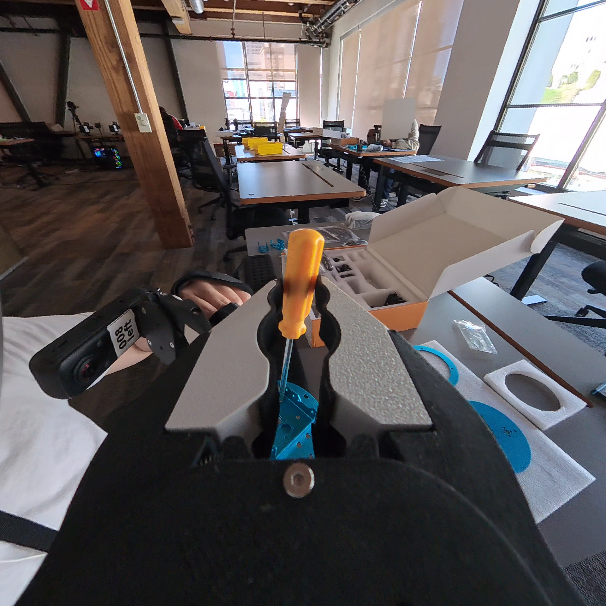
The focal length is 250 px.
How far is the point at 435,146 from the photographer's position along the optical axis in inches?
168.07

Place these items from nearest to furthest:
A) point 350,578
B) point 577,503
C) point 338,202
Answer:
point 350,578
point 577,503
point 338,202

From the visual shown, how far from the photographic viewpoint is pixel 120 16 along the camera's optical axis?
1692 mm

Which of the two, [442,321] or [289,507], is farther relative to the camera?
[442,321]

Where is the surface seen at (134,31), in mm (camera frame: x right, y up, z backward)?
(-1220, 1972, -1846)

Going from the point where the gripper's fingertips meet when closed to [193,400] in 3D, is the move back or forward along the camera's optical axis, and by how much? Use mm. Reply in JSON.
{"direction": "back", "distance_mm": 83}

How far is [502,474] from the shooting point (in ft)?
0.18

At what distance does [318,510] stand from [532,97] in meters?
4.99

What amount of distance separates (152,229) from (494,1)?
5.00 m

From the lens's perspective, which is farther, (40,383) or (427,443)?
(40,383)

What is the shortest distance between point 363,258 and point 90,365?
730mm

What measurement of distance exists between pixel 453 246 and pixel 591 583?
647mm

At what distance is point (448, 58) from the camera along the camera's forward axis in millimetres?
3915

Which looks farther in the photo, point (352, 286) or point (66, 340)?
point (352, 286)

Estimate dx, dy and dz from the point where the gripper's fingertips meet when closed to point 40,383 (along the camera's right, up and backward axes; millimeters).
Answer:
(-192, -73, -34)

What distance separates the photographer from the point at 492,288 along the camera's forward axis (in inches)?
31.13

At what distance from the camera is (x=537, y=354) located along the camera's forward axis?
1.894 feet

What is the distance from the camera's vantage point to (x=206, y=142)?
5.716 ft

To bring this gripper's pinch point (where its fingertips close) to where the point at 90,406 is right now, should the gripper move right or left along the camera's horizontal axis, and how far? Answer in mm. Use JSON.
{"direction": "left", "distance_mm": 1047}

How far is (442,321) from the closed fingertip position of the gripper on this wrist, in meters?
0.64

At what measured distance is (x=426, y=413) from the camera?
6.6 centimetres

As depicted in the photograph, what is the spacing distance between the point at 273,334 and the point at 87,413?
1.60 m

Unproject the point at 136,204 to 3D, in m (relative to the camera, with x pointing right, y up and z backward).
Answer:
(-2.633, 1.560, -4.021)

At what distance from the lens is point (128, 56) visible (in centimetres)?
180.5

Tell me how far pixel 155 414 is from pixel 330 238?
1082 millimetres

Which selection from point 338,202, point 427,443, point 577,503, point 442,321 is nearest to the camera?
point 427,443

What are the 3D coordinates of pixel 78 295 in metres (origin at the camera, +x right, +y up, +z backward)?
(-1.771, 0.056, -2.002)
